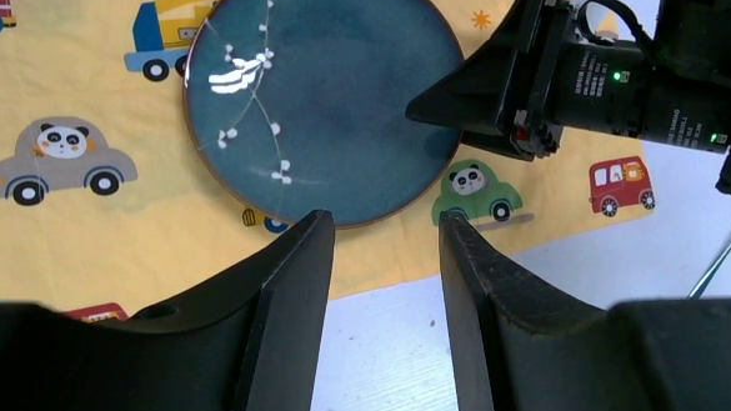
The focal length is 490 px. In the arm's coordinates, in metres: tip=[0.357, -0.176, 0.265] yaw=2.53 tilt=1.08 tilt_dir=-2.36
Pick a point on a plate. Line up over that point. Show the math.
Plate: pixel (318, 86)
Where the gripper would land: (293, 237)
Gap right in the image: about 0.015 m
Gap up in the image: about 0.122 m
Image right, in the arm's axes = (cos(yaw), sin(yaw)) = (cos(2.53), sin(2.53)) = (-0.819, 0.574)
Image up, in the arm's axes = (-sin(yaw), cos(yaw)) = (-0.574, -0.819)
Move = gap right * image right + gap up * image up = 0.015 * (-0.819, 0.574) + 0.122 * (-0.574, -0.819) = (-0.082, -0.091) m
New position = tip + move = (0.357, -0.176) + (-0.082, -0.091) = (0.275, -0.267) m
Length of the move = sqrt((-0.082)^2 + (-0.091)^2) = 0.122 m
Lined up before moving (within 0.02 m)? 0.122 >= 0.02, so no
